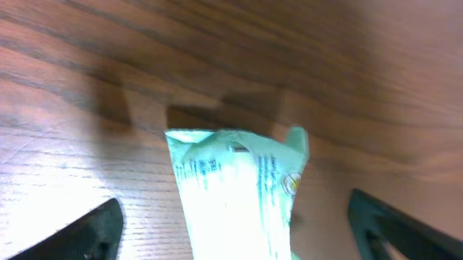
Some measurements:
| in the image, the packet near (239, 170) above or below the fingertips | Above. |
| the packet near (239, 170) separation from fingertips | 3.2 centimetres. |
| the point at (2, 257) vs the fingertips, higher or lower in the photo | Lower. |
